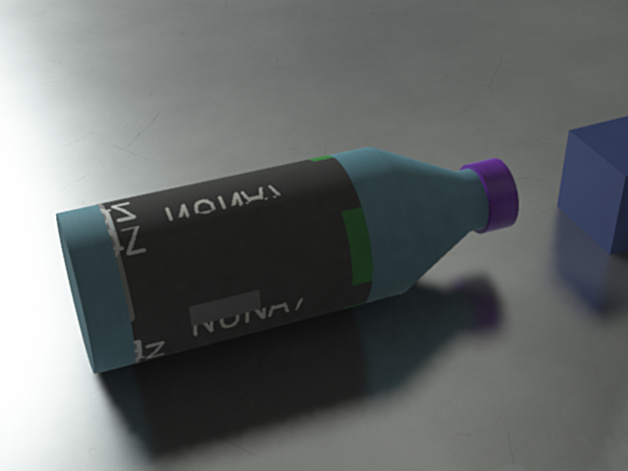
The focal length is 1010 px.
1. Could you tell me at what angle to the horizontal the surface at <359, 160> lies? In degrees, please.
4 degrees.
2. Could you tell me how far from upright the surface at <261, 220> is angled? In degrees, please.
59 degrees.
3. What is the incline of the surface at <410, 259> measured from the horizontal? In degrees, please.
86 degrees.
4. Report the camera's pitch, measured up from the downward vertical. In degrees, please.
54 degrees.
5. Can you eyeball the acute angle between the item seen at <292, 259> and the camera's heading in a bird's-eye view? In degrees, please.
70 degrees.
